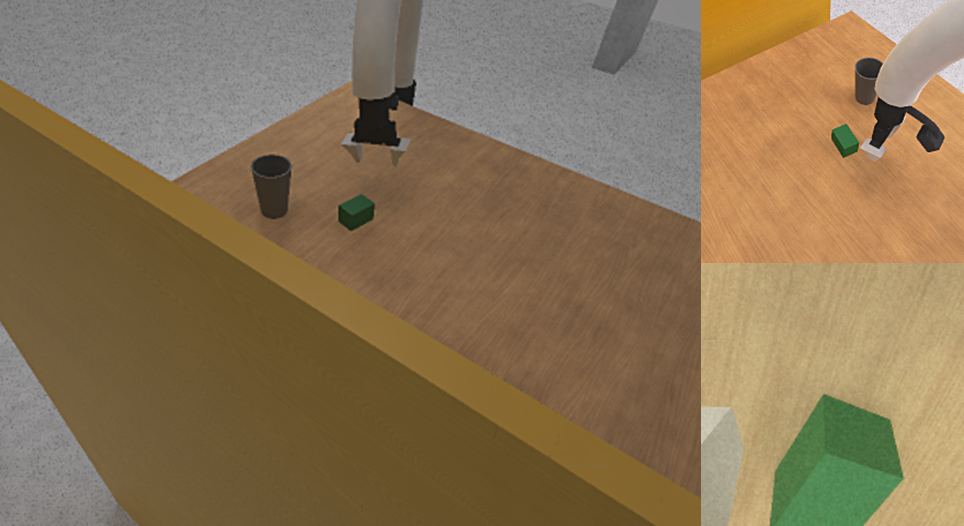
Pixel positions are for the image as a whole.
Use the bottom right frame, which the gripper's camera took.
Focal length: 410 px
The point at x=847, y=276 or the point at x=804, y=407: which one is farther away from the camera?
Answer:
The farther one is the point at x=804, y=407.
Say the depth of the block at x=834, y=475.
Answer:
I'd estimate 17.3 centimetres.
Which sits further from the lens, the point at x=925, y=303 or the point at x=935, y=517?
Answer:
The point at x=935, y=517 sits farther back.
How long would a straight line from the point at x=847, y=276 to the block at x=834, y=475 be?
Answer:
About 8.1 centimetres.
